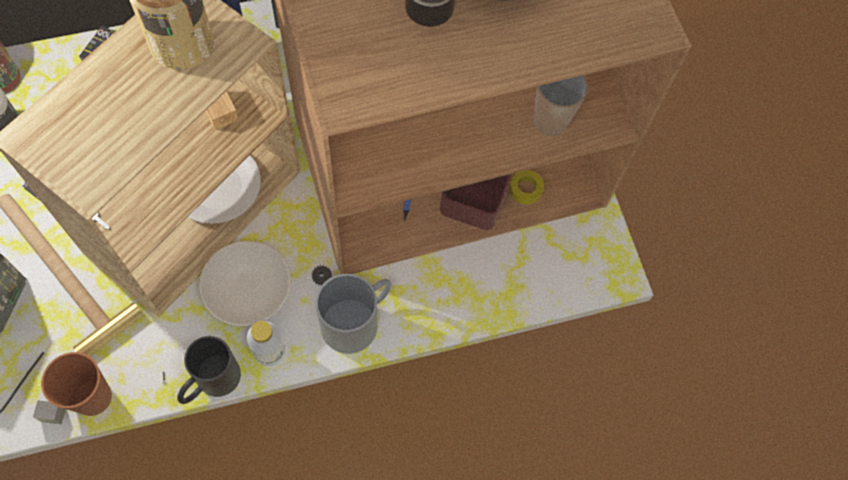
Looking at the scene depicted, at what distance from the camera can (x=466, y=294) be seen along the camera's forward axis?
1469 mm

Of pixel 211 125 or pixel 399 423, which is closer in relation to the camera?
pixel 211 125

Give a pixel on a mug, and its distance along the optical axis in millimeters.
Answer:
(349, 311), 1446 millimeters

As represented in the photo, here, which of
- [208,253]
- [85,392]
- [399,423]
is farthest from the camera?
[399,423]

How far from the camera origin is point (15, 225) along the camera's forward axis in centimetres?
146.3

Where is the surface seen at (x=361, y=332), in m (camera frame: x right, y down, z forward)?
(-0.091, 0.135, 1.341)

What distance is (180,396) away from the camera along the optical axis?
1.313 m

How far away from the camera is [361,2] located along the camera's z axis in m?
1.121

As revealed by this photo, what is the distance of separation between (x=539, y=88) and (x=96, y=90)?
57.3 cm

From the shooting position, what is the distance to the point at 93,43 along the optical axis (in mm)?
1590

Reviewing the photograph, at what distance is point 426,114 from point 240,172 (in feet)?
1.222

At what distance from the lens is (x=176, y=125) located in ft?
3.752

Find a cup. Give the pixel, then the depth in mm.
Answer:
[559, 94], 1306 mm

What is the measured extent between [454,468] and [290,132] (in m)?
1.108

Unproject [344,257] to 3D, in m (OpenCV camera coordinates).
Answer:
(-0.128, 0.028, 1.479)

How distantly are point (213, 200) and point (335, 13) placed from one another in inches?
19.82

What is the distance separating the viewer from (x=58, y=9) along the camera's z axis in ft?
5.883

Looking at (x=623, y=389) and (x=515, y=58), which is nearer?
(x=515, y=58)

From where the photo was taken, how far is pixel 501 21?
1.118 m
